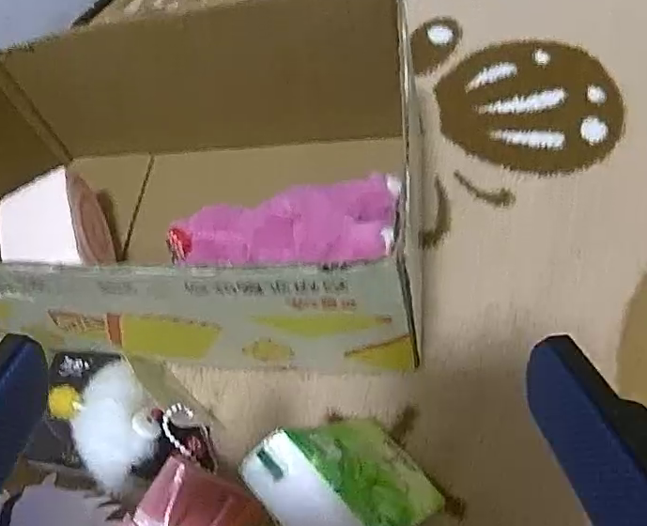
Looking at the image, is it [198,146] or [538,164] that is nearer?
[538,164]

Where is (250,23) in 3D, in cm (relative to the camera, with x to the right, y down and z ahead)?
(-3.5, -11.5, 26.2)

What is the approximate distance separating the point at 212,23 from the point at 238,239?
108 millimetres

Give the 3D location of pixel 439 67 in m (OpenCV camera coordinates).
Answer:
(0.076, -0.124, 0.352)

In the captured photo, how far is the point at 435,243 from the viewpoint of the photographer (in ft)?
0.968

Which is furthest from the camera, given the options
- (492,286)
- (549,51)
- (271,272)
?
(549,51)

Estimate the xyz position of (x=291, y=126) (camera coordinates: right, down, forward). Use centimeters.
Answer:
(-1.8, -7.8, 32.7)

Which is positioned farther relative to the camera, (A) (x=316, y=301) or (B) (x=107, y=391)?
(B) (x=107, y=391)

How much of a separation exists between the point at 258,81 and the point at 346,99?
1.90 inches

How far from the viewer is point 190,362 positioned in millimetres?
281

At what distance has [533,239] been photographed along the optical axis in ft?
0.924

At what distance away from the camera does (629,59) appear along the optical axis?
0.326m

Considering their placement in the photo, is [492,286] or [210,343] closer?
[210,343]

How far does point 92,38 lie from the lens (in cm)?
27.5

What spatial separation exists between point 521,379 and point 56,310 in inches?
8.25

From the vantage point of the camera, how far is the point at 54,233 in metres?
0.275

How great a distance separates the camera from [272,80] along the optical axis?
0.295 metres

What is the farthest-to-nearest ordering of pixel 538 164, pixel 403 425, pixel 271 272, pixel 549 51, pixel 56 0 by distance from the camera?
pixel 56 0, pixel 549 51, pixel 538 164, pixel 403 425, pixel 271 272

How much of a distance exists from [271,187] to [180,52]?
0.305ft

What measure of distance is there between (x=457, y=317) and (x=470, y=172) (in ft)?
0.284

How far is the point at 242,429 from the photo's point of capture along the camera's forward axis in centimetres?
26.6

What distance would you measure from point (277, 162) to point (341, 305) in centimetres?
15.8

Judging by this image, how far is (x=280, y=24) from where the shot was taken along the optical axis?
262mm
